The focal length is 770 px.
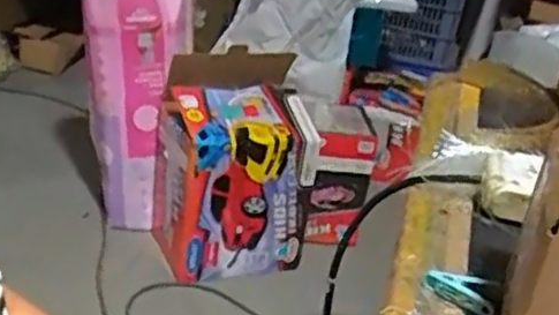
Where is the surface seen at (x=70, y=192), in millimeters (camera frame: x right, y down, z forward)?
(-627, 104, 2284)

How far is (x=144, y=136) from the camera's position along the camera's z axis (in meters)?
1.851

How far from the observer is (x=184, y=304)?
5.894ft

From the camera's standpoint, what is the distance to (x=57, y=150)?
234.9 centimetres

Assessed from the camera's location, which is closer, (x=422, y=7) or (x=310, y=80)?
(x=310, y=80)

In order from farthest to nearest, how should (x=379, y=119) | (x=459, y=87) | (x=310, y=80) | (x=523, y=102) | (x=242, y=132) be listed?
(x=379, y=119) → (x=310, y=80) → (x=242, y=132) → (x=459, y=87) → (x=523, y=102)

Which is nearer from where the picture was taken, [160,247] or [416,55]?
[160,247]

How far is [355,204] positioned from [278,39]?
1.545ft

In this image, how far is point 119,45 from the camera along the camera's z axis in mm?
1747

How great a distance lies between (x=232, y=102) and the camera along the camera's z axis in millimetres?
1727

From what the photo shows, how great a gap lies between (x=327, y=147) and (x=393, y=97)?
0.498m

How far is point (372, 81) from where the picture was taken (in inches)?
100.19

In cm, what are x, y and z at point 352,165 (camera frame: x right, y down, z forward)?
(18.3, 2.1, 197.1)

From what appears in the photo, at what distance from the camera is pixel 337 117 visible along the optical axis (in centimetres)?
198.2

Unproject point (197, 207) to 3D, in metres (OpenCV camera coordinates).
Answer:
(-0.182, 0.110, 1.706)

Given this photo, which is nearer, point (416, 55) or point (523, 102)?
point (523, 102)

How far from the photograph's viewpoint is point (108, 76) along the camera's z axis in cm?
180.5

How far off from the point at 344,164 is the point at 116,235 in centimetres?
60.5

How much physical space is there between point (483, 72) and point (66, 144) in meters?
1.601

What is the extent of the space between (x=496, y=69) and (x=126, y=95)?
3.322 feet

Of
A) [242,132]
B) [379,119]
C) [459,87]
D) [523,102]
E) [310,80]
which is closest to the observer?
[523,102]

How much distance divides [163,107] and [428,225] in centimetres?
120.6

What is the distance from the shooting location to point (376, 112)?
2.444 meters
